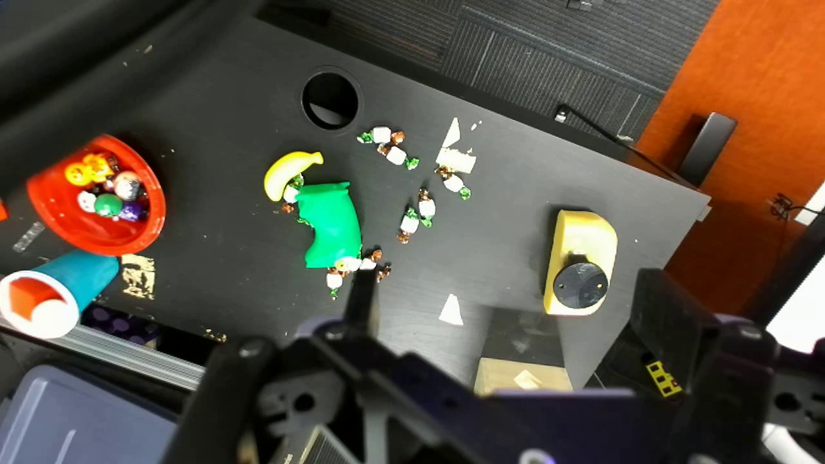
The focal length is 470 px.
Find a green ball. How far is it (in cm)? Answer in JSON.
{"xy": [107, 204], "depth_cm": 61.6}
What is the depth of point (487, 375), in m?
0.751
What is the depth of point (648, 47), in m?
1.290
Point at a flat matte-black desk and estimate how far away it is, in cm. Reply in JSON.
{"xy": [495, 199], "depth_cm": 66.4}
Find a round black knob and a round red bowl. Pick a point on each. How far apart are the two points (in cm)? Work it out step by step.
Round black knob: at (579, 285), depth ≈ 62.2 cm
Round red bowl: at (96, 240), depth ≈ 65.4 cm
Difference across the image ≈ 65.9 cm
Depth difference = 65.4 - 62.2 = 3.2 cm
Straight-line distance = √(difference across the image² + depth difference²) = √(65.9² + 3.2²) = 66.0 cm
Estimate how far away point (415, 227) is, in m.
0.680
